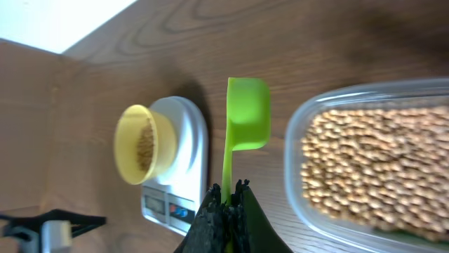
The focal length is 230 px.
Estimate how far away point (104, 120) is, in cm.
60.4
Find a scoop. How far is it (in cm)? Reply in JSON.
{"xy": [248, 119], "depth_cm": 11.3}
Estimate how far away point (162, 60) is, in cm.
45.8
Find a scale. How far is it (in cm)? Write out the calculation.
Location: (173, 192)
Edge pixels: (170, 228), (182, 98)
Span in pixels = sqrt((182 - 170)**2 + (228 - 98)**2) = 131 px
Physical span ~ 21.7 cm
Distance from the camera = focal length * physical span / span in pixels = 230 * 21.7 / 131 = 38.1 cm
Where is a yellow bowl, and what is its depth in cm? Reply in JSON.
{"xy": [137, 116], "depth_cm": 37.0}
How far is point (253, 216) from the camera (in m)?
0.067
